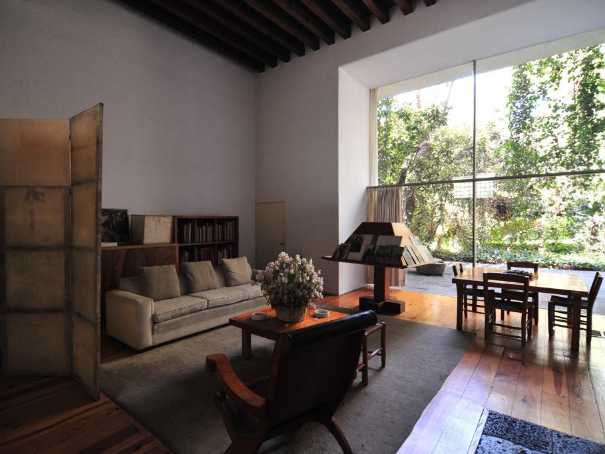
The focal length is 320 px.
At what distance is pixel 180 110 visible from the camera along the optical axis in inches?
245

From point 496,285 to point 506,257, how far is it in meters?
2.60

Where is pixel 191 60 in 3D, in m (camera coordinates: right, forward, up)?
(-2.21, 6.37, 3.30)

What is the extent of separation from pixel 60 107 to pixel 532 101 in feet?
25.3

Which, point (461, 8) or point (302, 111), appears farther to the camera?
point (302, 111)

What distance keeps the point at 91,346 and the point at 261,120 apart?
6150 millimetres

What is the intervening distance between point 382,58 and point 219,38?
3.24m

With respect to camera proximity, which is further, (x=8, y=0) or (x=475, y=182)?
(x=475, y=182)

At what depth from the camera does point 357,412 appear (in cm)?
258

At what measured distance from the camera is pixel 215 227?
6447 mm

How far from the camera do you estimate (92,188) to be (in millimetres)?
2784

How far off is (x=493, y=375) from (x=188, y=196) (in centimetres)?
556

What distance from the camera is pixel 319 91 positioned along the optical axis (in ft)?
22.2

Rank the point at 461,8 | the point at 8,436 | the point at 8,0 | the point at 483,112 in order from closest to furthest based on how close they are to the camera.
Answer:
the point at 8,436 < the point at 8,0 < the point at 461,8 < the point at 483,112

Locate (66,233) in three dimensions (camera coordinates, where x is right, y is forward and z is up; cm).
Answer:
(-233, 315, -6)

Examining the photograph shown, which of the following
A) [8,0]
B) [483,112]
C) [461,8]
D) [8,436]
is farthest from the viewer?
[483,112]

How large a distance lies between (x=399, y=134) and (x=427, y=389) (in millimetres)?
5743

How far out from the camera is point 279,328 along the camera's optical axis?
3035 mm

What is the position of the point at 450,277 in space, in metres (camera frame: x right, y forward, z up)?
(3.88, 8.57, -1.32)

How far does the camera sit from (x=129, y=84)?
5410 mm

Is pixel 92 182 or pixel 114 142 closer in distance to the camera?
pixel 92 182

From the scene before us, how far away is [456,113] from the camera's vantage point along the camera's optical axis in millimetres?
6627

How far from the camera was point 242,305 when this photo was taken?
15.9 feet
